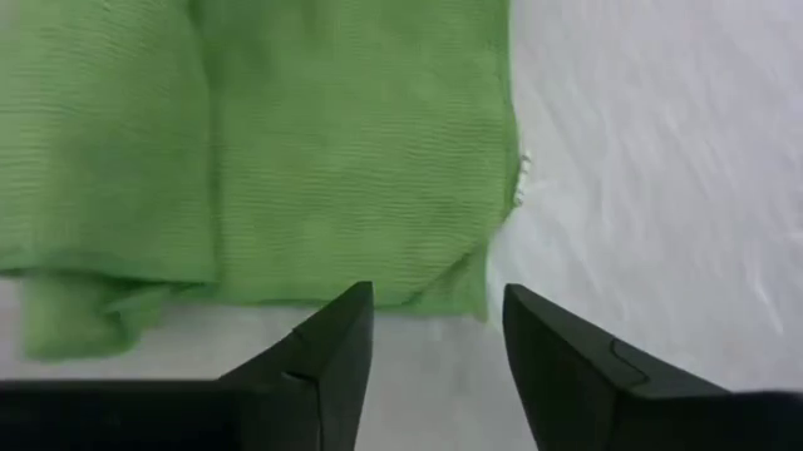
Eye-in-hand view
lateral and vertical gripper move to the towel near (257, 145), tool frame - left by 2.6 in, up by 1.2 in
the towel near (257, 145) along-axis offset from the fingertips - 2.5 in
